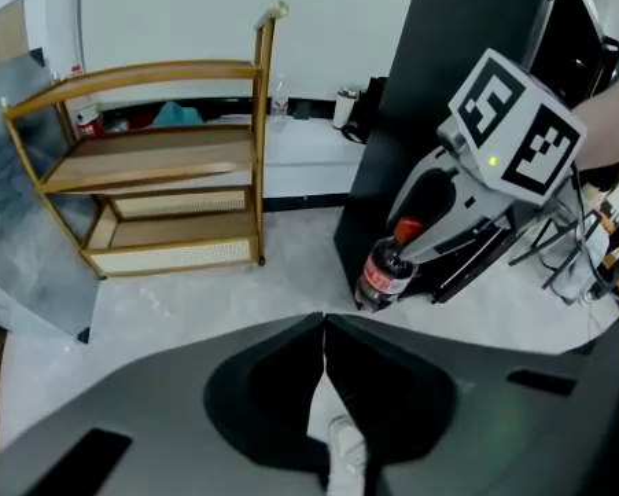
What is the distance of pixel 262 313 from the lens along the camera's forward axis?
29.78 inches

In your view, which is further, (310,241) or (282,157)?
(310,241)

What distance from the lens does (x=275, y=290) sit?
820 millimetres

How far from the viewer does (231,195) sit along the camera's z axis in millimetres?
887

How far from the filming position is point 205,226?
2.892 ft

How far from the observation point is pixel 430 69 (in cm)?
29.6

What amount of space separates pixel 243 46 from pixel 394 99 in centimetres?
63.9

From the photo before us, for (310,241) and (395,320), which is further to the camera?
(310,241)

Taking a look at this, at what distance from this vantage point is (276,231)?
0.997m

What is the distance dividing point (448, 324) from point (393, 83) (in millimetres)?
969

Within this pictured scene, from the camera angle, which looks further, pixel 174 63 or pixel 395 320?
pixel 395 320

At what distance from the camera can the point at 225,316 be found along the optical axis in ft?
2.384

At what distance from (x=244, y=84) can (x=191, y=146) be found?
39.6 centimetres

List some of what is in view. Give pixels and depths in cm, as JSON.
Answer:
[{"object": "soda bottle", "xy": [386, 271], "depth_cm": 21.6}]

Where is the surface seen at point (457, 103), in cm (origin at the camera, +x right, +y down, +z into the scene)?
(11.6, -10.9, 11.3)

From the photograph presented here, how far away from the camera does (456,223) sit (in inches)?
5.63

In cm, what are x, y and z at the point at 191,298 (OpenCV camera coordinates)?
(-44.4, 20.2, 74.0)

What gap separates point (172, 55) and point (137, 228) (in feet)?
2.447
